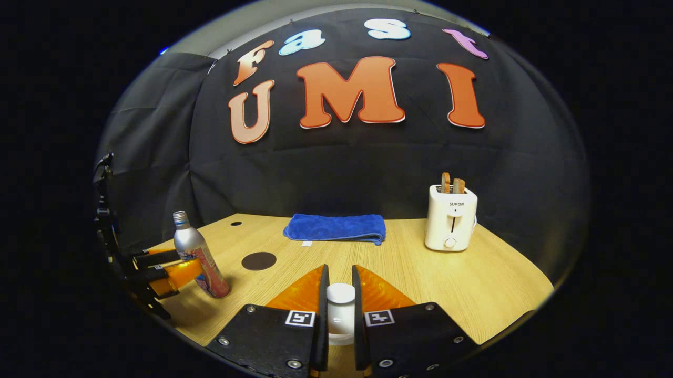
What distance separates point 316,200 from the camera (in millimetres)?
642

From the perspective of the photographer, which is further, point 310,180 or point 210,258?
point 310,180

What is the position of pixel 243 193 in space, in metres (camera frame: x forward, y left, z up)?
(0.724, 0.457, -0.003)

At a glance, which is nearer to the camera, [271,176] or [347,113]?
[347,113]

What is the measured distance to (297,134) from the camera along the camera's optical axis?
1.872ft

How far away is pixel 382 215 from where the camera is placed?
60.2 centimetres

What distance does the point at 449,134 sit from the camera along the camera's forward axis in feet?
1.423

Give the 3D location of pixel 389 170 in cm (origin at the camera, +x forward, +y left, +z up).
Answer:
(53.8, -17.3, 8.6)

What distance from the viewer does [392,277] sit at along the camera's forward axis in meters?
0.295

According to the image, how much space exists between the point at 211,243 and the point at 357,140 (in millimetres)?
659

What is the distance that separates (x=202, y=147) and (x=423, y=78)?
1.161 m

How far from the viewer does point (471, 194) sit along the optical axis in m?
0.316

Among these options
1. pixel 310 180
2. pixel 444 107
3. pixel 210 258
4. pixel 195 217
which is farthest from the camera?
pixel 195 217

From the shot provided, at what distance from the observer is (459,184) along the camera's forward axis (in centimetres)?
36.0

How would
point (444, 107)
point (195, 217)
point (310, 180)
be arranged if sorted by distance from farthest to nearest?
1. point (195, 217)
2. point (310, 180)
3. point (444, 107)

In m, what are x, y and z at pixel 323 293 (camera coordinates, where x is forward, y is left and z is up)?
(0.097, 0.010, -0.079)

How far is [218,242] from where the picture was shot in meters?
0.466

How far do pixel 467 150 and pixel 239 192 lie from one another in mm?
985

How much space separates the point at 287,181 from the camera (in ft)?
2.117

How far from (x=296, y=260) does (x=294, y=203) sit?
0.324 m

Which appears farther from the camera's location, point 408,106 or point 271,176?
point 271,176

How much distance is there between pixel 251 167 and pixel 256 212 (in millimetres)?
247

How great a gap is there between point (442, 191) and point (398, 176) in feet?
0.553
